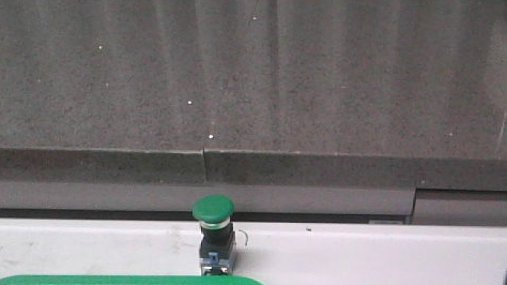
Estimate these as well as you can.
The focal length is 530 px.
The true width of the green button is 37mm.
